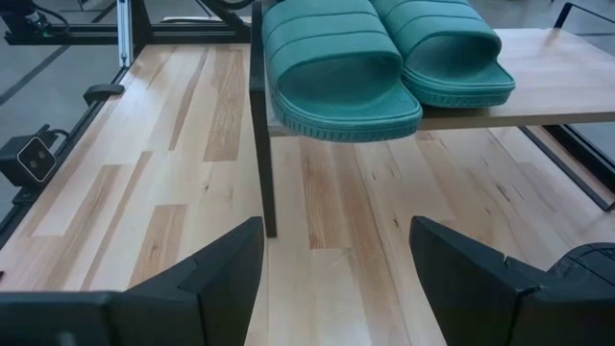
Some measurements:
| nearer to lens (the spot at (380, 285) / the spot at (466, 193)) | The spot at (380, 285) |
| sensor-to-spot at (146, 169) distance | 41 cm |
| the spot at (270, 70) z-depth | 23 cm |
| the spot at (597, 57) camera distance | 34 cm |
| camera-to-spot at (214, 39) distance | 70 cm |
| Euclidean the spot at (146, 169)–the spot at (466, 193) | 41 cm |
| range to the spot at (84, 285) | 29 cm |
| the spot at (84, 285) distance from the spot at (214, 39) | 58 cm |
